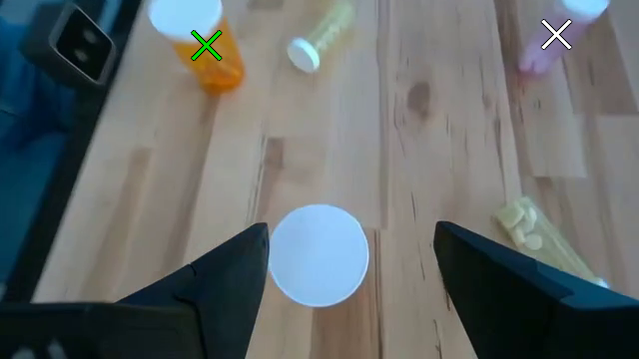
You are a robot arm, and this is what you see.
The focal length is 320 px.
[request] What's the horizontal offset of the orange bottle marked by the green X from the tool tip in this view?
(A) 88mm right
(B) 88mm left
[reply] B
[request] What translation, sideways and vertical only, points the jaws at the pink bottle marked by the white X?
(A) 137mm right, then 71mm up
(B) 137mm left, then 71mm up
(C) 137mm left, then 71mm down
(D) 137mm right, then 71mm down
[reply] A
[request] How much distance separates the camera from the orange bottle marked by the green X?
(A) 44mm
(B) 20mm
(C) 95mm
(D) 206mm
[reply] D
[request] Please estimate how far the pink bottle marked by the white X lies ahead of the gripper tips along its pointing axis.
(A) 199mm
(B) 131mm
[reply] B
